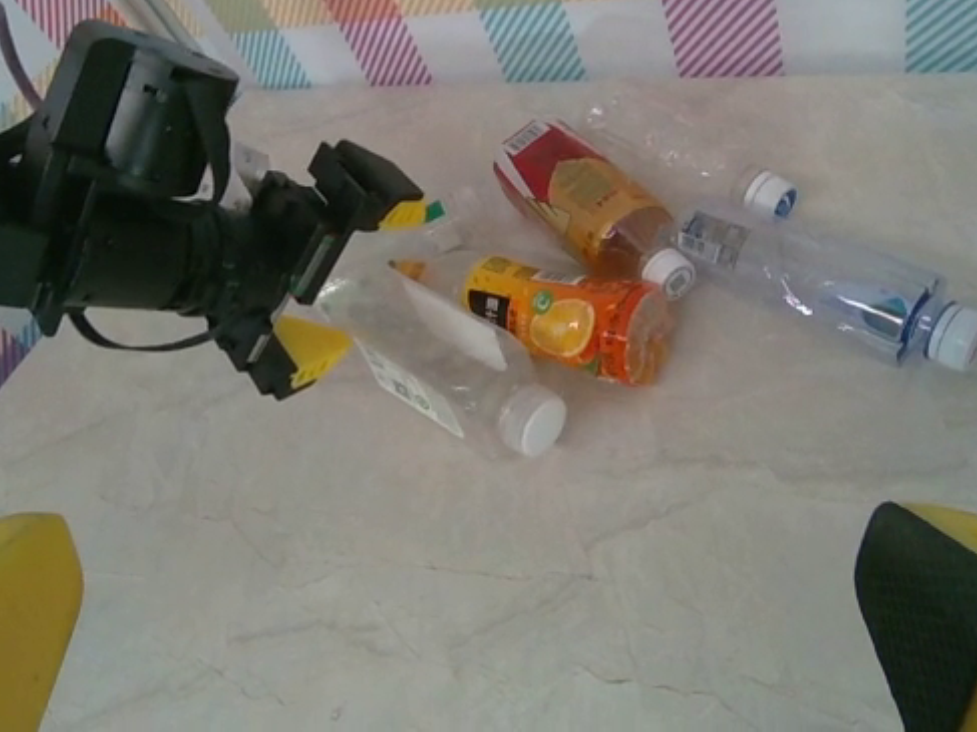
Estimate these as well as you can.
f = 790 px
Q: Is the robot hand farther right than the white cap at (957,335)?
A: No
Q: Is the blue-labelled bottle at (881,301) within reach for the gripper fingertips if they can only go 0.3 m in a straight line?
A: No
